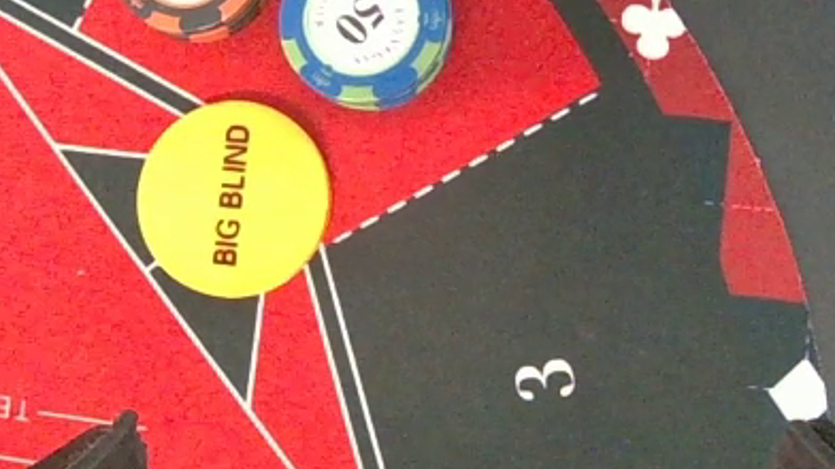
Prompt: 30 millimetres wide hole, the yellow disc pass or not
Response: nope

